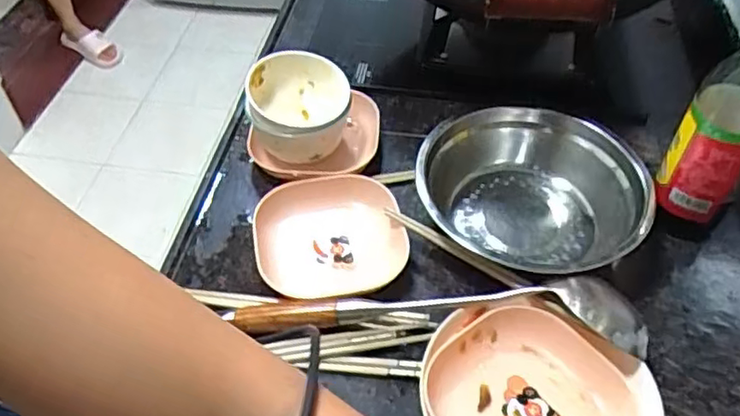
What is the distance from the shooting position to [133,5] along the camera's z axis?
85.23 inches

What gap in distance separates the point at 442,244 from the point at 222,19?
171.5cm

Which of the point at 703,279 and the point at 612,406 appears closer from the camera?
the point at 612,406

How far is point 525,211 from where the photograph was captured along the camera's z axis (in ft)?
2.08

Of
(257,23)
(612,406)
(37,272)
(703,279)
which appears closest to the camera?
(37,272)

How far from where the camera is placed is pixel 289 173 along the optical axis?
0.65 m

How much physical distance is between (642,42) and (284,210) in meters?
0.58

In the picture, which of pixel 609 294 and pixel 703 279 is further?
pixel 703 279

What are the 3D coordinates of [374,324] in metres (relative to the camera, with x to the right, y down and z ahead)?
(0.003, 0.100, 0.543)

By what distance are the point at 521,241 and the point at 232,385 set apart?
1.405 feet

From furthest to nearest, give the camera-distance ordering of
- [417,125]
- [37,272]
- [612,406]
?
[417,125]
[612,406]
[37,272]

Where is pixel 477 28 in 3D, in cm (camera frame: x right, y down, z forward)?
(14.4, -24.0, 83.1)

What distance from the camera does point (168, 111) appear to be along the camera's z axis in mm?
1882

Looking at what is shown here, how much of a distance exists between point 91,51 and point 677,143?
75.42 inches

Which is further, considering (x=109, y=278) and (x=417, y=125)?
(x=417, y=125)

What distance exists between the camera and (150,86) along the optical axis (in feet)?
6.32

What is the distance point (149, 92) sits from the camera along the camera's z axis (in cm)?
191.0

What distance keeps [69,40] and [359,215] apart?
1780 millimetres

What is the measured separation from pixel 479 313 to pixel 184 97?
1.56 m

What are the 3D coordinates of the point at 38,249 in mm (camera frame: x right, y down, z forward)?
(-117, 15, 217)

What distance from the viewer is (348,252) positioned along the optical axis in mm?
603

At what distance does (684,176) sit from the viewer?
568mm

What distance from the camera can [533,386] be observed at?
0.51 m
